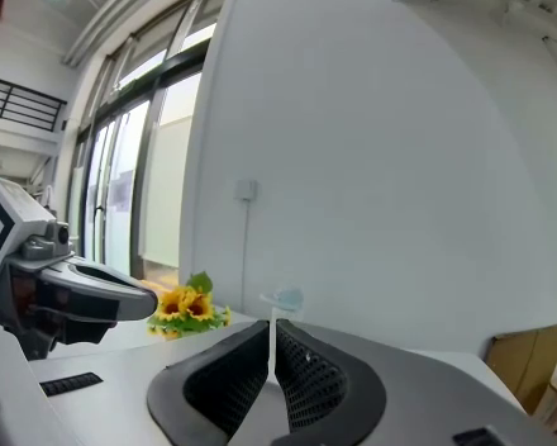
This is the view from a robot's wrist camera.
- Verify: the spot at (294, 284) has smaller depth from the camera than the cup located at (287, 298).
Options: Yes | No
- No
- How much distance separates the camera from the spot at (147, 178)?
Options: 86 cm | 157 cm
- 157 cm
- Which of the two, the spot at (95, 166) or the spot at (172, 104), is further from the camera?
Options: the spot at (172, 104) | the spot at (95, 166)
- the spot at (95, 166)
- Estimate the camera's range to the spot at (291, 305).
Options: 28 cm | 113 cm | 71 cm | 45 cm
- 45 cm
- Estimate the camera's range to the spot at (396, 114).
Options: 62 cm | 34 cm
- 62 cm
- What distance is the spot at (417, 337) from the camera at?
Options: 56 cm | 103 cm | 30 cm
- 56 cm
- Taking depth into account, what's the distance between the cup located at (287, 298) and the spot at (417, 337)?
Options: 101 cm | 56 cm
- 56 cm
